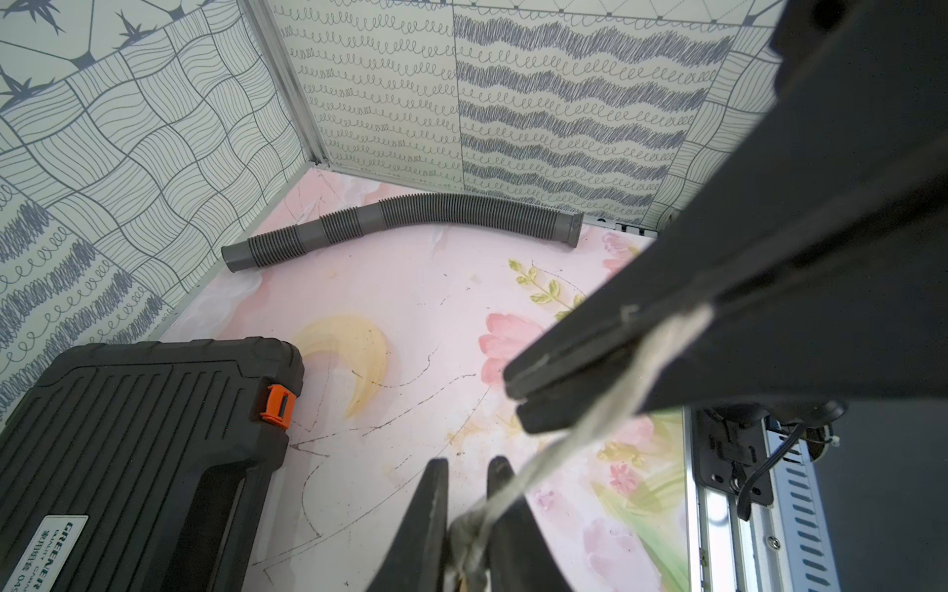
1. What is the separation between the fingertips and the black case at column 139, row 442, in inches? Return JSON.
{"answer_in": 16.3}
